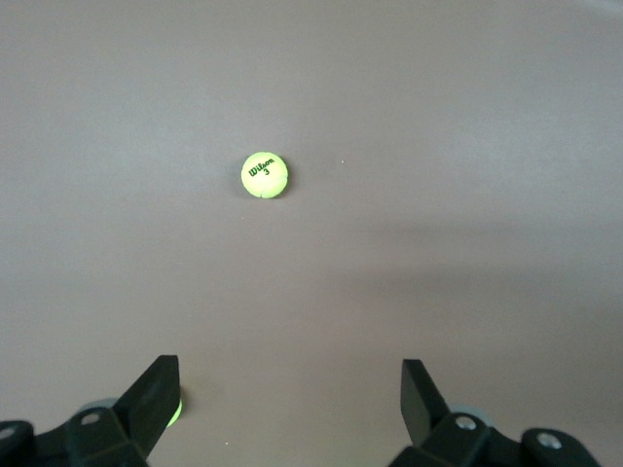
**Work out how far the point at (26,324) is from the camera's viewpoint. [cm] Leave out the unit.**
62

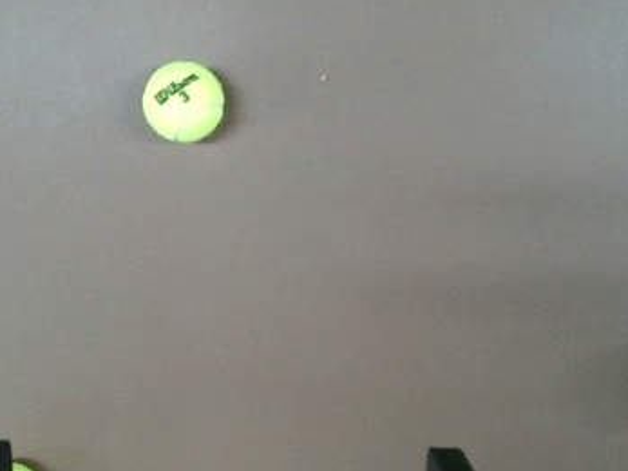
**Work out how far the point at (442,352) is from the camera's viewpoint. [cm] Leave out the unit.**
67

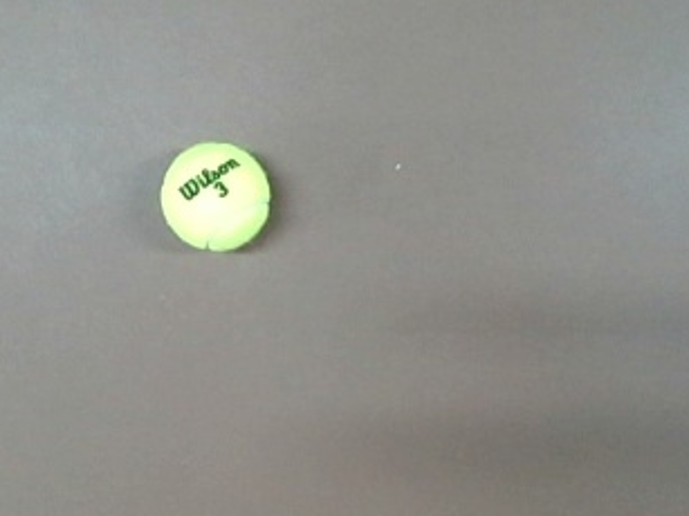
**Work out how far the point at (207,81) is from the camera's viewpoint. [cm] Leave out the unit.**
59

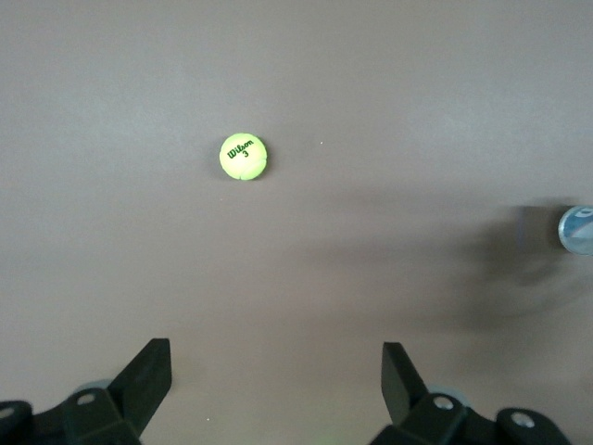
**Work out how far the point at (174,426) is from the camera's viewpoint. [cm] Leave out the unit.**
64

